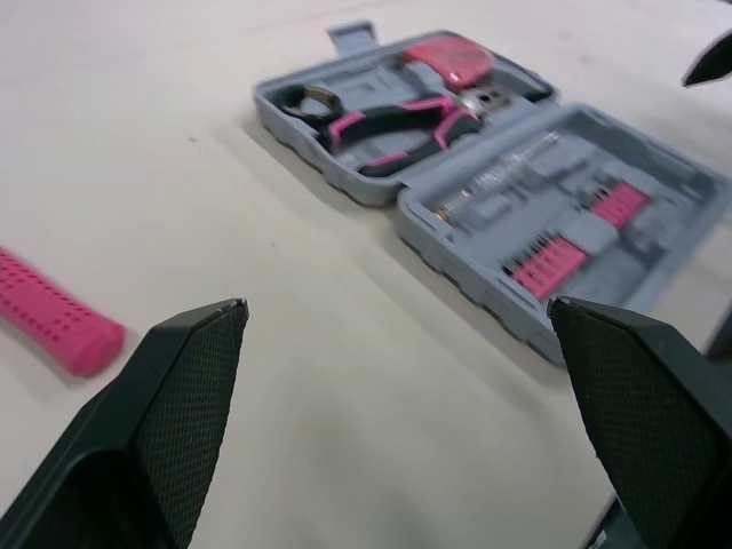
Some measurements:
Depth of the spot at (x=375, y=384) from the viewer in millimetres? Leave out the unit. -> 171
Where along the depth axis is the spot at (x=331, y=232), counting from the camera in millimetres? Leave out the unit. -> 218
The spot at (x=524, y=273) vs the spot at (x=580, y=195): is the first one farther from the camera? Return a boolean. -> false
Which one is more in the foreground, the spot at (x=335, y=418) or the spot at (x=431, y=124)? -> spot at (x=335, y=418)
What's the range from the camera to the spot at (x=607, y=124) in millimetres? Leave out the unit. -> 294
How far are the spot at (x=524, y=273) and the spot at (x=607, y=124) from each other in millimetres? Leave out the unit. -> 165
